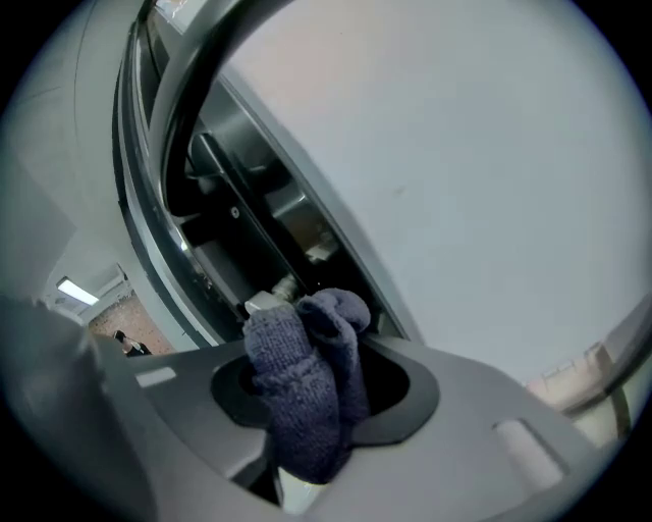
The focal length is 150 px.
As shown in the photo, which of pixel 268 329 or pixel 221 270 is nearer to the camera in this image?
pixel 268 329

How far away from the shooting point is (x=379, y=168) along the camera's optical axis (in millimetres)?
76

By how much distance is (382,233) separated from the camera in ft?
0.300

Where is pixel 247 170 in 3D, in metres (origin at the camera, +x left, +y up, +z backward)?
(0.051, 0.054, -0.085)

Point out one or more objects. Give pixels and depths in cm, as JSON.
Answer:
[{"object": "bunched blue-grey cloth", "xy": [306, 377], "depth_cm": 6.2}]

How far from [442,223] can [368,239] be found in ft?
0.150

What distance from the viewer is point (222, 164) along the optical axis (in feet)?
0.273

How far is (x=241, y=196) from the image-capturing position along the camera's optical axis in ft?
0.286

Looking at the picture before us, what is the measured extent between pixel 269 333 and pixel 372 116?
0.123 m

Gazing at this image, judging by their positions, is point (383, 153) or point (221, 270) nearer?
point (383, 153)

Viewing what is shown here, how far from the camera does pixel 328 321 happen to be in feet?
0.250

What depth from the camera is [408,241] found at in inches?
3.43

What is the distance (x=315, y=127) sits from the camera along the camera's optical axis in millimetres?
76

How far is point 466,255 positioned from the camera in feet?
0.249

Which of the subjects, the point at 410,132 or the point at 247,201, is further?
the point at 247,201

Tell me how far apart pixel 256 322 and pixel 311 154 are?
9.9 centimetres

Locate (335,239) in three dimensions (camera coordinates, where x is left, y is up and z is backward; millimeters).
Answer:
(-6, 10, -90)

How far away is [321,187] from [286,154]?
2.9 centimetres
